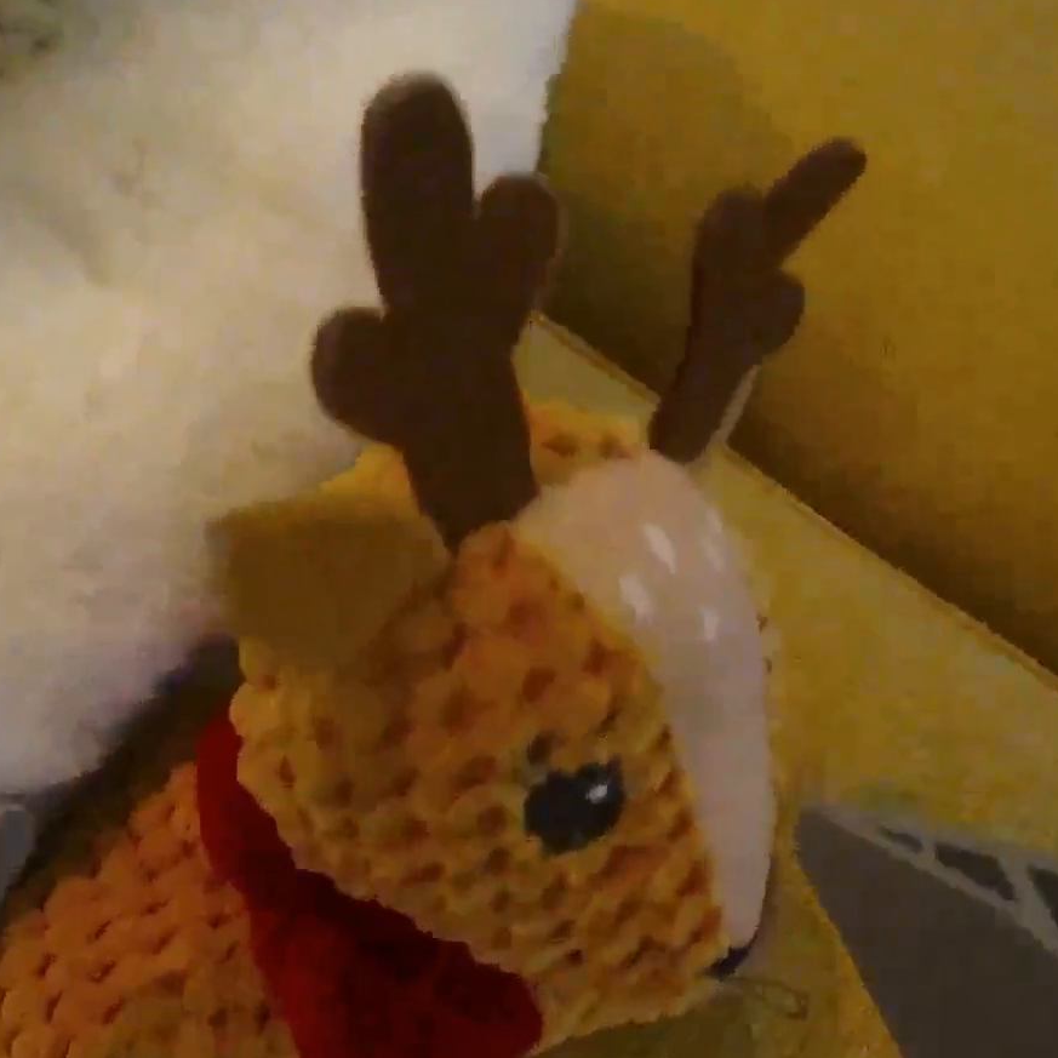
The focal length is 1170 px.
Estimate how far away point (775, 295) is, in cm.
15.3
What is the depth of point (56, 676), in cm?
14.8
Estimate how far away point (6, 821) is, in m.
0.11
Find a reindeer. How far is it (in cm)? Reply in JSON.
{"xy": [472, 830], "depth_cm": 12.2}
